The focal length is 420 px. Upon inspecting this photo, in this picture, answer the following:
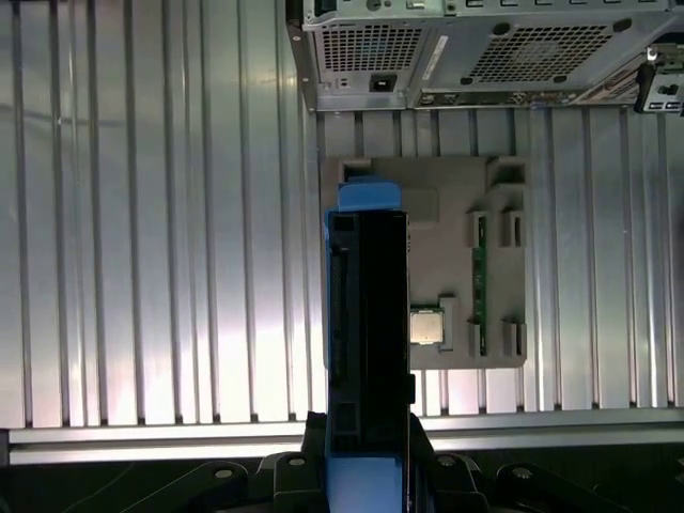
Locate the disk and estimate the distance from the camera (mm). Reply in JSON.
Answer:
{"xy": [369, 310], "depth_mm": 124}

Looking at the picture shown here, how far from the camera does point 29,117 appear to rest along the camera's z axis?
43.8 centimetres

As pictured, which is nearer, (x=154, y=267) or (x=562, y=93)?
(x=562, y=93)

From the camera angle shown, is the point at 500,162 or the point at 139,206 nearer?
the point at 500,162

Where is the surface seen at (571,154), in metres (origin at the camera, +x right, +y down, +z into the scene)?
(0.239, -0.112, 0.438)

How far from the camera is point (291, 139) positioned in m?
0.438

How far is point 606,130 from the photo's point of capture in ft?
1.434

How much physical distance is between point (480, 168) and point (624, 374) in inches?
10.45

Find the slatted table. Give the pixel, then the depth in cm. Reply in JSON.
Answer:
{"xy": [161, 214], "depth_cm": 43.8}

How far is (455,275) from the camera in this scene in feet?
1.415

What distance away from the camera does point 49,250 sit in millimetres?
438

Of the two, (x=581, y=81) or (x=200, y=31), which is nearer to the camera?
(x=581, y=81)

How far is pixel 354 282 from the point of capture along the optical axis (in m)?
0.124

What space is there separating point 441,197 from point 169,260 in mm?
289

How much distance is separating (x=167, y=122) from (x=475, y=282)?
358 mm

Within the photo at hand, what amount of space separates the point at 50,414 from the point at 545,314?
20.94 inches

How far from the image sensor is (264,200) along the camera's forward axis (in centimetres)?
43.9

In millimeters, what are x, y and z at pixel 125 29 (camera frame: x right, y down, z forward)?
(-227, -243, 438)

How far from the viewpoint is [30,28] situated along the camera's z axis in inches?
17.26
